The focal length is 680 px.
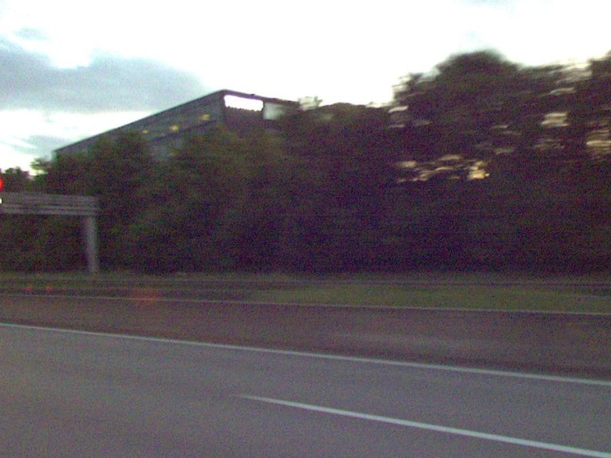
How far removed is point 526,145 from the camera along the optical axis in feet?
128

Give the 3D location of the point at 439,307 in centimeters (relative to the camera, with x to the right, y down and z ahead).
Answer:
(244, 139, 1218)

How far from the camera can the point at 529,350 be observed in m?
9.95

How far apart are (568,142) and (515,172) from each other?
349cm

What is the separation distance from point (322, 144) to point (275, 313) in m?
36.4

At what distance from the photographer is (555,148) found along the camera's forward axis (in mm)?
38998

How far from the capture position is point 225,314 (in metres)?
14.8

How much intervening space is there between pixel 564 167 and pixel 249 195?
25.2 metres

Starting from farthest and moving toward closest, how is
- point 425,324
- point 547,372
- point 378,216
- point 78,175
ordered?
point 78,175
point 378,216
point 425,324
point 547,372

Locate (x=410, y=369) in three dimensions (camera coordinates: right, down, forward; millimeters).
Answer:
(1601, 2055, 10115)

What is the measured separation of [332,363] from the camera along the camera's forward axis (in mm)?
10890

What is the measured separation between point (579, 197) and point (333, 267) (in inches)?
696

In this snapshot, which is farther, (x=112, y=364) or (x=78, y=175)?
(x=78, y=175)

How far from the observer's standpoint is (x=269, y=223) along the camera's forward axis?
53341mm

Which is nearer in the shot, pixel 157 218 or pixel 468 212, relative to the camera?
pixel 468 212

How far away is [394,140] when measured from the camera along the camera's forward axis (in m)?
43.2

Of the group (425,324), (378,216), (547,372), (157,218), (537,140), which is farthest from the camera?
(157,218)

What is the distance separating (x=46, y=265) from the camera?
74.7 metres

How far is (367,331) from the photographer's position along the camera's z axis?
477 inches

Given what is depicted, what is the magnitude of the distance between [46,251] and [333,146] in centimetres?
4281

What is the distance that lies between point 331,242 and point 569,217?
1806 cm

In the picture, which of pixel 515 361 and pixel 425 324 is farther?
pixel 425 324

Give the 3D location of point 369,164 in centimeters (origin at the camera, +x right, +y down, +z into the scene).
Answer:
(446, -426, 4700)
